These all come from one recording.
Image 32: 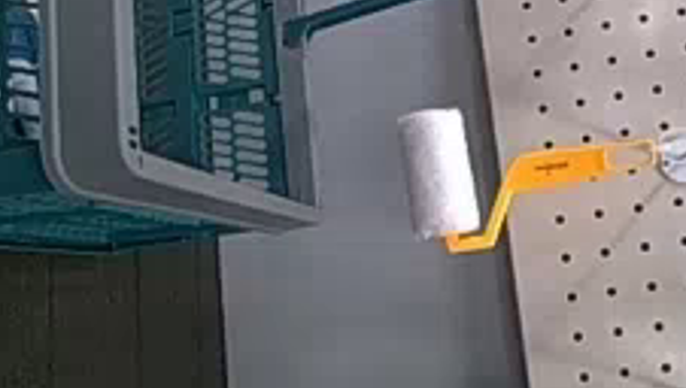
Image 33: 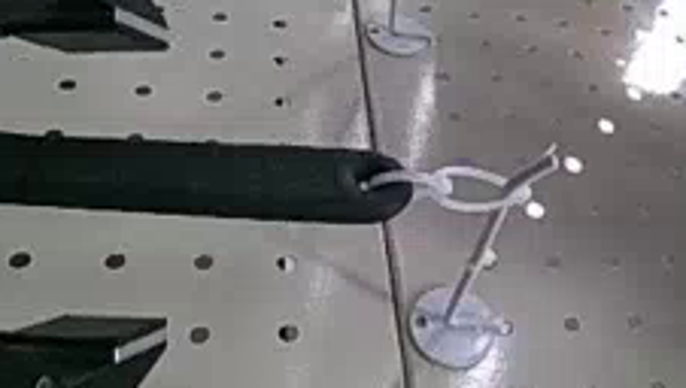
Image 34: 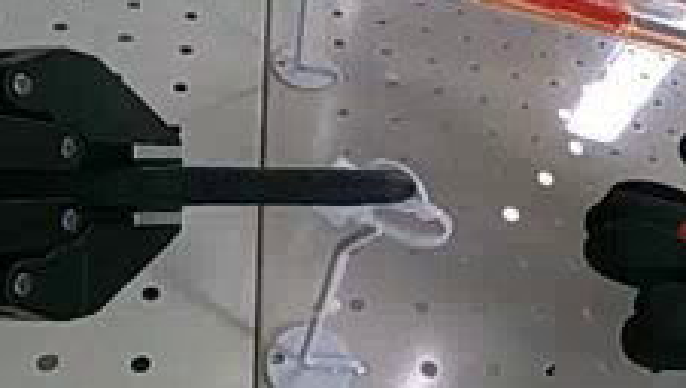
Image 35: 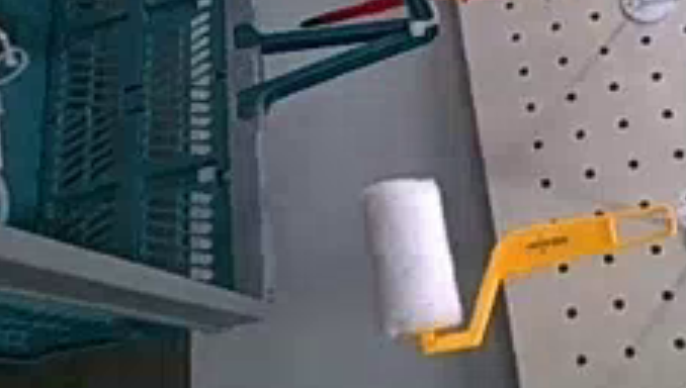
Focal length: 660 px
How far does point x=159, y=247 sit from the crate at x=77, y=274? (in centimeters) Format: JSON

{"answer_cm": 14.6}

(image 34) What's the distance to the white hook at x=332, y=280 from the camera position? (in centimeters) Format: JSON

{"answer_cm": 20.4}

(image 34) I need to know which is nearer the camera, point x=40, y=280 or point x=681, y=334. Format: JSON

{"answer": "point x=40, y=280"}

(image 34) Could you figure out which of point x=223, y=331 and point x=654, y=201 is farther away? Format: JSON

{"answer": "point x=223, y=331"}

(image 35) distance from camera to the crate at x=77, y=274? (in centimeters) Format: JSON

{"answer_cm": 23.6}

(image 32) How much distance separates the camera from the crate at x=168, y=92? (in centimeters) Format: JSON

{"answer_cm": 45.6}

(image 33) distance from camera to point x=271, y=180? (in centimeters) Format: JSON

{"answer_cm": 15.9}

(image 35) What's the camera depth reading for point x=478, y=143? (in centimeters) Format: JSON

{"answer_cm": 48.7}

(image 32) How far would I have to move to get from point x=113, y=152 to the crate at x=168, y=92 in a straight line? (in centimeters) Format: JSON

{"answer_cm": 22.7}

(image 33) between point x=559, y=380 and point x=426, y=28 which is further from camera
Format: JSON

{"answer": "point x=426, y=28"}

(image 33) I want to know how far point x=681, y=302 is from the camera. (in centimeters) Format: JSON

{"answer_cm": 26.8}

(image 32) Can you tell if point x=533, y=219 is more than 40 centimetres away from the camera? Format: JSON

{"answer": true}

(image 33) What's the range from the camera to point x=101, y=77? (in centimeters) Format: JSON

{"answer_cm": 29.8}

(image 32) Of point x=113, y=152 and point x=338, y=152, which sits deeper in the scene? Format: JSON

{"answer": "point x=338, y=152"}

